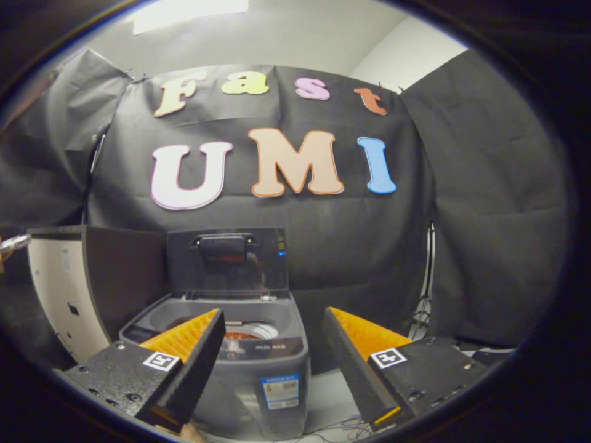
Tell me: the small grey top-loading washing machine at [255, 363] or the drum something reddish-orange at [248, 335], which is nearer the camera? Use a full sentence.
Measured from the camera, the closer of the small grey top-loading washing machine at [255, 363] and the drum something reddish-orange at [248, 335] is the small grey top-loading washing machine.
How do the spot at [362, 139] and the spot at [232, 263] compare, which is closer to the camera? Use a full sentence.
In the comparison between the spot at [362, 139] and the spot at [232, 263], the closer to the camera is the spot at [232, 263].
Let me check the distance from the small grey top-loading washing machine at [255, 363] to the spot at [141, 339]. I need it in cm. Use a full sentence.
From the small grey top-loading washing machine at [255, 363] to the spot at [141, 339] it is 23.9 centimetres.
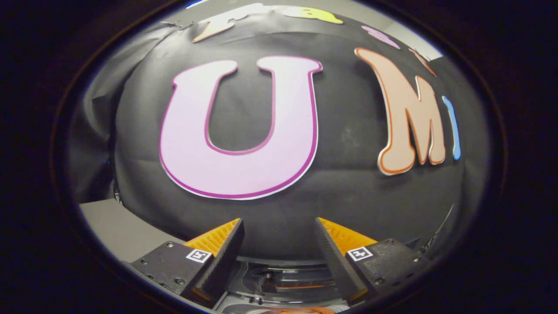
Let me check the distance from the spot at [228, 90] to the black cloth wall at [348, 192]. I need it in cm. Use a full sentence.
From the spot at [228, 90] to the black cloth wall at [348, 192] it is 26.4 centimetres.
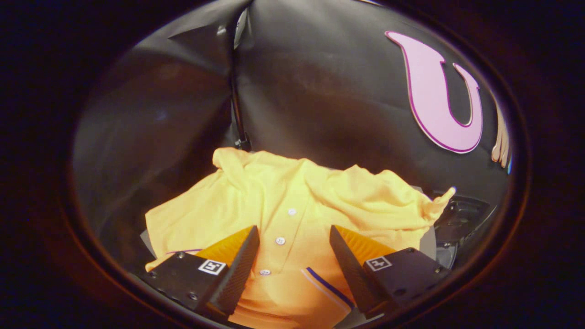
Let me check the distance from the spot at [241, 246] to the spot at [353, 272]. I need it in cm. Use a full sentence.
From the spot at [241, 246] to the spot at [353, 272] it is 8.6 centimetres.
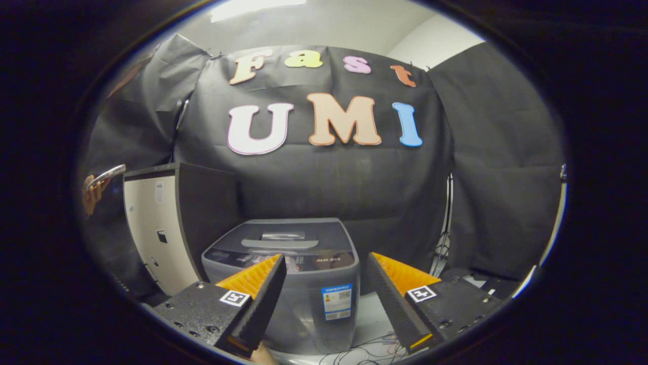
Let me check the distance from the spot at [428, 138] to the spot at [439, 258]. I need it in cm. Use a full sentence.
From the spot at [428, 138] to the spot at [439, 258] it is 53.6 centimetres.
